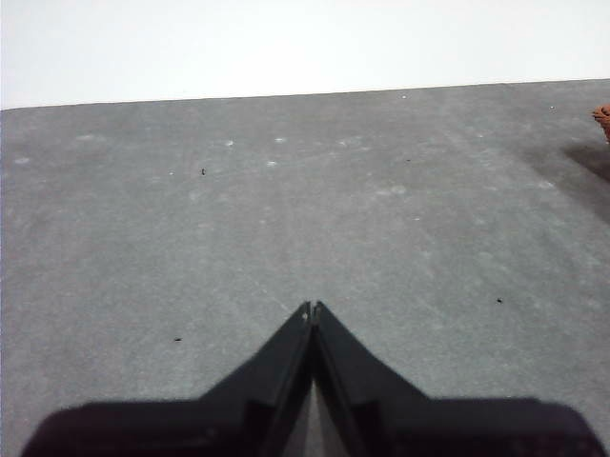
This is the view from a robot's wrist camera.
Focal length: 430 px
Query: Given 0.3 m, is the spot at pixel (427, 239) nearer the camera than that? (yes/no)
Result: No.
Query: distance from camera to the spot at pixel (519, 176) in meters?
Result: Around 0.466 m.
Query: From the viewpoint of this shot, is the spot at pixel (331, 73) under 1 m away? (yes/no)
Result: Yes.
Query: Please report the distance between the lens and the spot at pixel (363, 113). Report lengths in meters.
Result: Around 0.643 m.
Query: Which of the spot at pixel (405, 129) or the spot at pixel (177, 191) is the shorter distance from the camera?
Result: The spot at pixel (177, 191).
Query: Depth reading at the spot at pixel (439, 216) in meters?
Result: Around 0.398 m.
